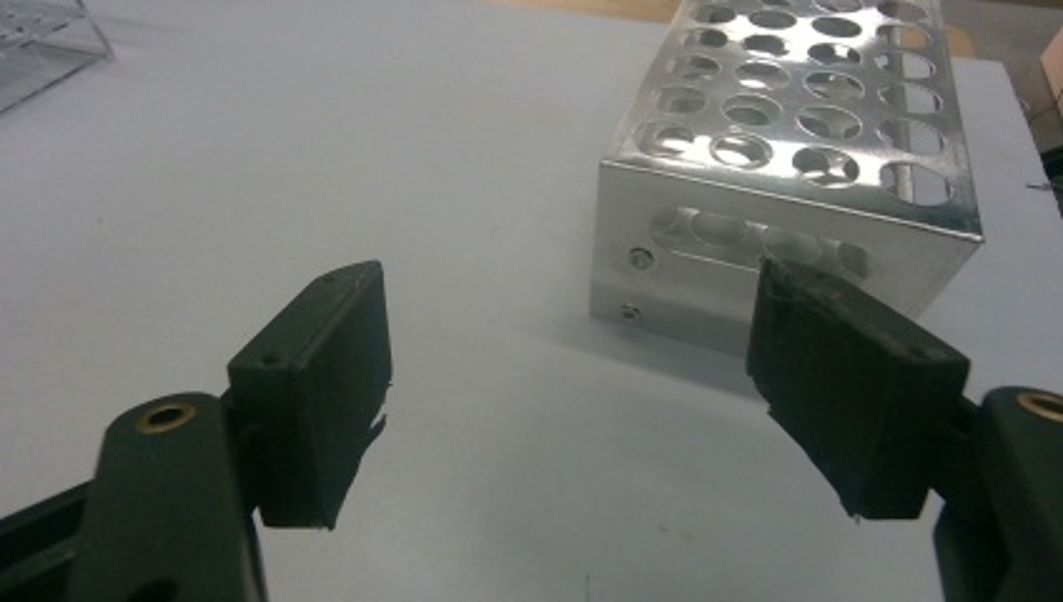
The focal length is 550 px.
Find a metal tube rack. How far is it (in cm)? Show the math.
Pixel: (790, 164)
Opposite edges: (597, 176), (971, 176)
Size in pixels = 971 − 597 = 374 px
True size ≈ 10.4 cm
Depth = focal length × true size ÷ size in pixels = 550 × 10.4 ÷ 374 = 15.3 cm
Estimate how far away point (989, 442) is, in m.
0.062
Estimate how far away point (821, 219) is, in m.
0.149
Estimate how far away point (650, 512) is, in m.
0.167
